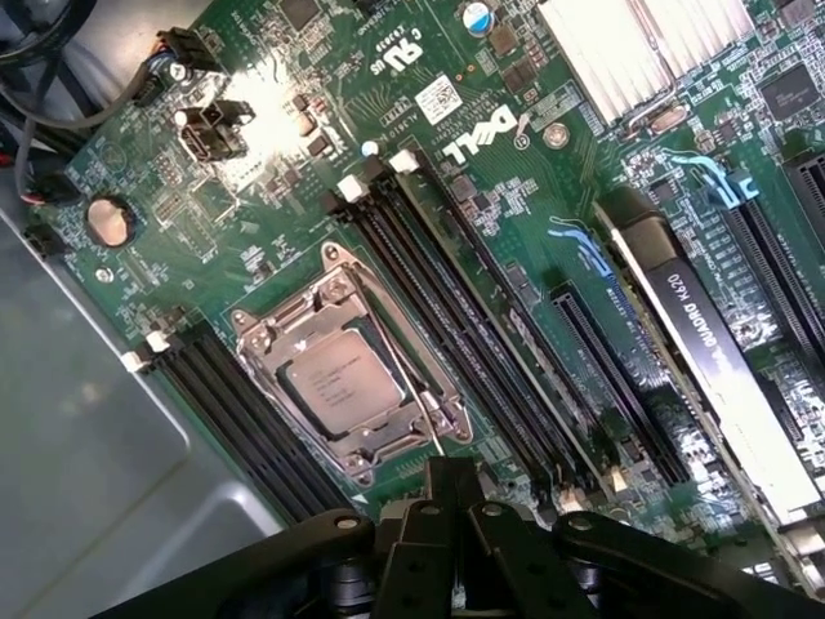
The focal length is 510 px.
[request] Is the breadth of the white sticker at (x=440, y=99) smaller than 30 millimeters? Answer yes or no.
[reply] yes
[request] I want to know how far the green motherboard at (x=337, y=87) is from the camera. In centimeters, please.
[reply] 18.0 centimeters
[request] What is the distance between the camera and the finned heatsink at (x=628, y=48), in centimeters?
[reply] 14.7 centimeters
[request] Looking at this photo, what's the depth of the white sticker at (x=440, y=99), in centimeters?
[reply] 17.3 centimeters
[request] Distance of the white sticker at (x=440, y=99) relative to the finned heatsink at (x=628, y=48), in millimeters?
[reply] 60 millimeters
